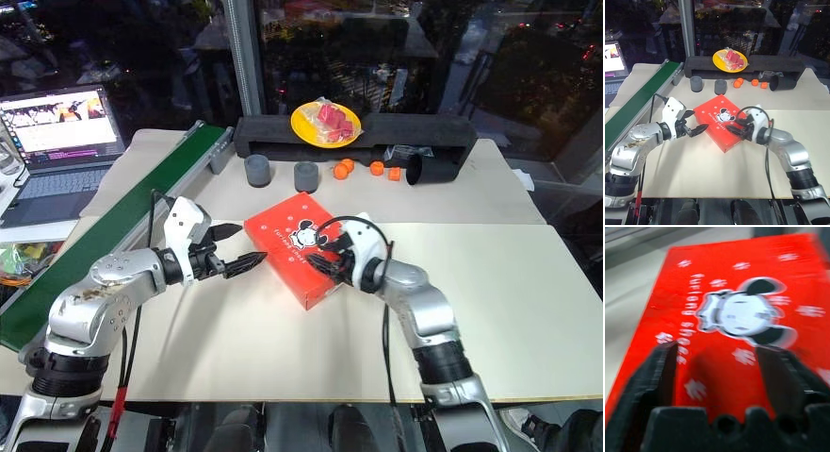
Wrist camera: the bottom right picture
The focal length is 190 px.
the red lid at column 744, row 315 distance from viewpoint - 6 inches
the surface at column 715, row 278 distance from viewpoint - 7 inches
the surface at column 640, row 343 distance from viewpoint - 5 inches
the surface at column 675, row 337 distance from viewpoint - 5 inches
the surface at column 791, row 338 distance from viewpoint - 5 inches
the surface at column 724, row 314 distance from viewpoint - 6 inches
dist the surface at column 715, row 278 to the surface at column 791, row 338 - 4 inches
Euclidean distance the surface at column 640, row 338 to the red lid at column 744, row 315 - 3 inches
